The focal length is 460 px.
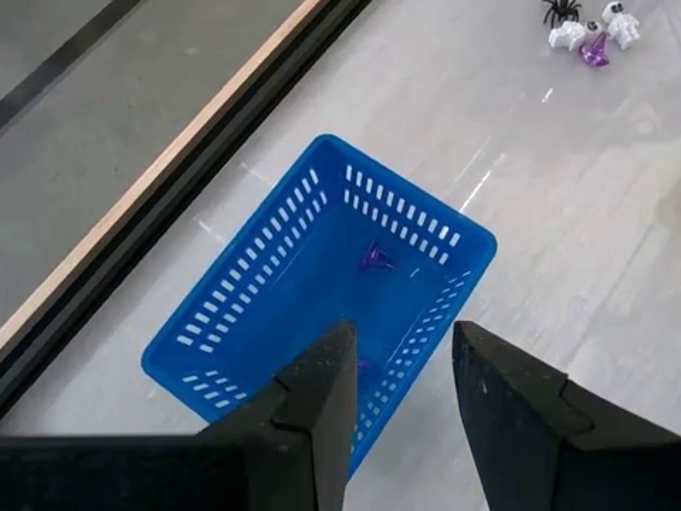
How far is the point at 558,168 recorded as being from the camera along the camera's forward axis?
11.73 inches

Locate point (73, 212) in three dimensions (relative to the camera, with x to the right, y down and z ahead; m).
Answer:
(-0.707, -0.115, 1.250)

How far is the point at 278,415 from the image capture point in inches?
2.49

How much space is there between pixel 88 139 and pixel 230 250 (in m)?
1.305

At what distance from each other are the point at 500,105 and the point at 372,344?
0.186 metres

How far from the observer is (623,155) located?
0.976ft

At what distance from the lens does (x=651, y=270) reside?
10.79 inches

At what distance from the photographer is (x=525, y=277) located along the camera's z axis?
27.9 cm

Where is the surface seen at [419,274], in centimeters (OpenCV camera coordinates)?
(4.9, 1.2, 28.1)

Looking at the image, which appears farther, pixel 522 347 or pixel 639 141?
pixel 639 141

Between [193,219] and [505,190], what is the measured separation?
0.205 meters

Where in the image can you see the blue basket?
(331,312)

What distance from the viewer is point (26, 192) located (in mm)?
1288

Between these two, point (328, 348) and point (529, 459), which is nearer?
point (529, 459)

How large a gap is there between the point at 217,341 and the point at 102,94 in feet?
4.464

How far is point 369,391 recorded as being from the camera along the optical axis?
0.261 meters

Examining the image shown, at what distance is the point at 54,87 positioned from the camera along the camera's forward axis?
55.00 inches
